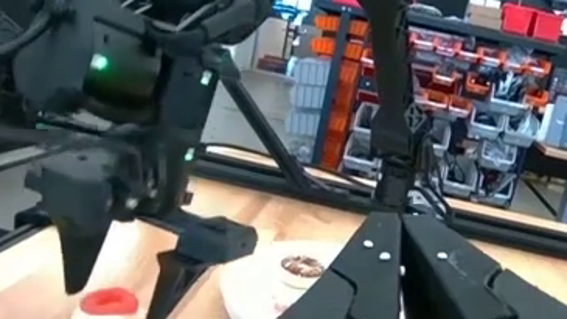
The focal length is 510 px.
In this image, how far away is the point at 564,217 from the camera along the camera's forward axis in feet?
8.122

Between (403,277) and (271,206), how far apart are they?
0.640 m

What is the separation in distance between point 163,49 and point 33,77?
0.078m

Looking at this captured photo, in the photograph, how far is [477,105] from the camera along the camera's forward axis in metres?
2.264

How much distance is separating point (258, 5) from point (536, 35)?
7.073ft

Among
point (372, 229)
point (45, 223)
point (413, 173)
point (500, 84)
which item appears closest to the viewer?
point (372, 229)

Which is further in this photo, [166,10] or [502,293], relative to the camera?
[166,10]

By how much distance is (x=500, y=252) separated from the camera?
0.680 meters

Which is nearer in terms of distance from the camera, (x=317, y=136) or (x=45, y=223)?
(x=45, y=223)

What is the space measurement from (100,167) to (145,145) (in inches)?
1.33

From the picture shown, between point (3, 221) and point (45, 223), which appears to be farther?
point (3, 221)

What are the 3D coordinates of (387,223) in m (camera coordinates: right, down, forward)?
(0.020, 0.012, 0.094)

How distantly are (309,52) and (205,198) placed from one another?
237.6 centimetres

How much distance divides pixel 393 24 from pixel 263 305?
347mm

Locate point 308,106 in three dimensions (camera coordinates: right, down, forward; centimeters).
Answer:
(14.8, -29.9, 284.1)

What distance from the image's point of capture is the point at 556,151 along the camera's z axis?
203.3cm

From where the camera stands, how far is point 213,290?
0.489 metres

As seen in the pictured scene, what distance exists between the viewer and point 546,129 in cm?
209.6

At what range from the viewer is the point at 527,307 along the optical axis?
0.199 ft

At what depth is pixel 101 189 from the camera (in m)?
0.325

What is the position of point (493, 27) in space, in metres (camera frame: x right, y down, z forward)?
(0.968, -0.609, 2.193)

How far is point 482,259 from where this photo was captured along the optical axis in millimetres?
76

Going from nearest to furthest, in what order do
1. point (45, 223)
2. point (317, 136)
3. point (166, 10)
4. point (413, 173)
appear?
1. point (166, 10)
2. point (45, 223)
3. point (413, 173)
4. point (317, 136)
